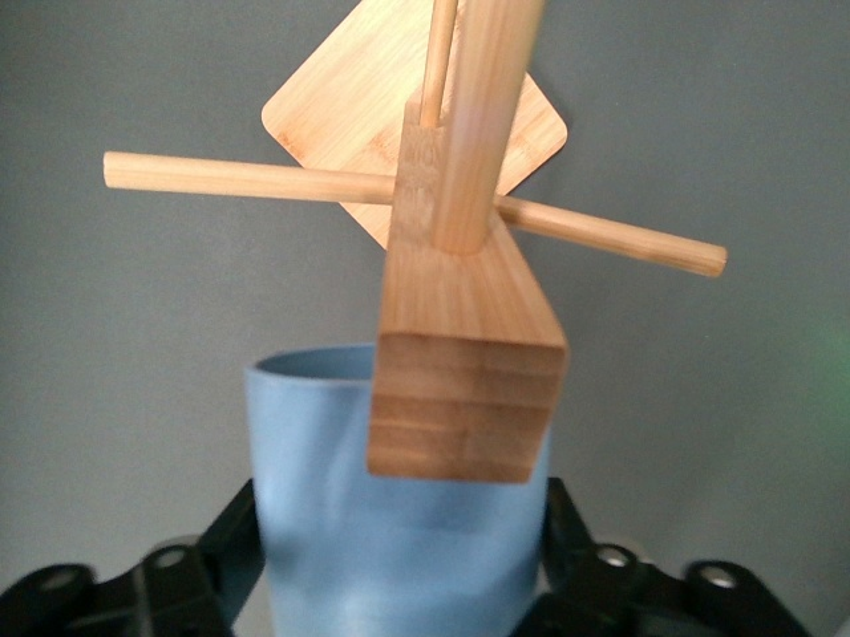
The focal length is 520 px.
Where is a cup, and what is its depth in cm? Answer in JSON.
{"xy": [373, 556], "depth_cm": 11.0}
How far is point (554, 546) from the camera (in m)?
0.126
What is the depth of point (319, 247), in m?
0.414
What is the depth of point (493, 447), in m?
0.078
